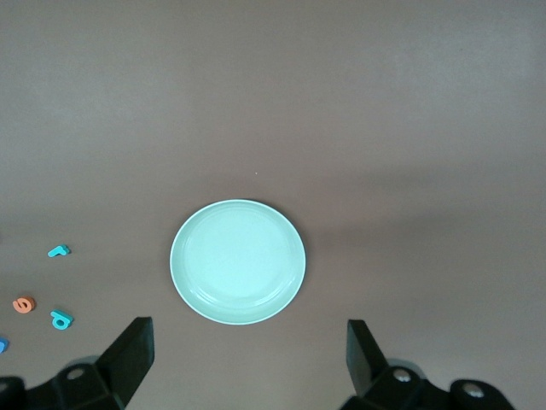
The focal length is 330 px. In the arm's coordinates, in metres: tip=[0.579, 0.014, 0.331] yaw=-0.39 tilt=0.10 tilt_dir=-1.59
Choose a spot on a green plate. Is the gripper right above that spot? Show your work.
Green plate: at (236, 260)
Going straight down, the gripper lands at: (257, 203)
Gap right in the image ≈ -0.033 m
Gap up in the image ≈ -0.093 m
Image right, in the arm's axes = (cos(yaw), sin(yaw)) = (cos(-0.39), sin(-0.39)) = (0.925, -0.380)
Image up, in the arm's axes = (-sin(yaw), cos(yaw)) = (0.380, 0.925)
Move = gap right × image right + gap up × image up = -0.033 × (0.925, -0.380) + (-0.093) × (0.380, 0.925) = (-0.066, -0.073) m
Target = tip + move = (0.579, 0.014) + (-0.066, -0.073) = (0.513, -0.059) m
Length of the move = √((-0.066)² + (-0.073)²) = 0.098 m
Lined up (within 0.02 m)? 0.098 ≥ 0.02, so no
